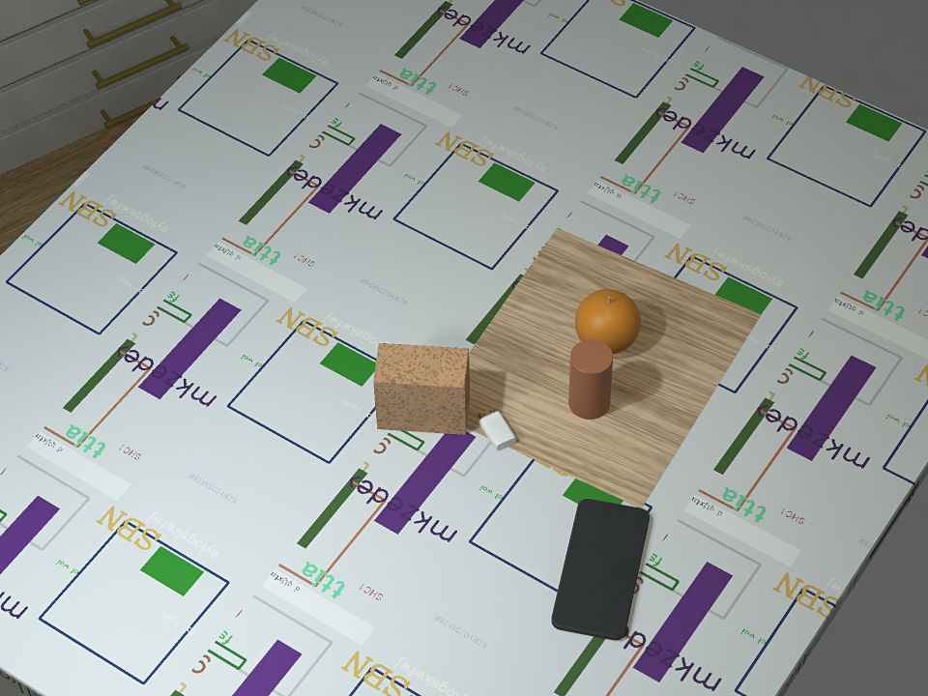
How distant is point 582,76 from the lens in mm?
2698

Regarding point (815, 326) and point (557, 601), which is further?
point (815, 326)

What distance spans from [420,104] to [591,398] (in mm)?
499

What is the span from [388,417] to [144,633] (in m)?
0.344

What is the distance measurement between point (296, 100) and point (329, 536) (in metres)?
0.617

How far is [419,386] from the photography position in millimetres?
2322

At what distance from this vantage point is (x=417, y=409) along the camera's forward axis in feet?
7.731

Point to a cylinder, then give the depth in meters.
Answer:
(590, 379), 2.338 meters

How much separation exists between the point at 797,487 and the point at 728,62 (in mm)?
615

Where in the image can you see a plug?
(496, 429)

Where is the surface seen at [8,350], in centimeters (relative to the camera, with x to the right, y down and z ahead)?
(-50.1, 0.3, 246.5)

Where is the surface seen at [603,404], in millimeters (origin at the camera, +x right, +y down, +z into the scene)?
(149, 60, 2382)

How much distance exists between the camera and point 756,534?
230.7 cm

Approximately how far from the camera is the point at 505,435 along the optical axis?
2371 mm

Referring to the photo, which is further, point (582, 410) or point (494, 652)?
point (582, 410)

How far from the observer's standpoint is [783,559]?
2289 millimetres

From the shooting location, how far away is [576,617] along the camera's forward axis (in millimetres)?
2243

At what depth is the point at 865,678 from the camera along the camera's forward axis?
3073mm
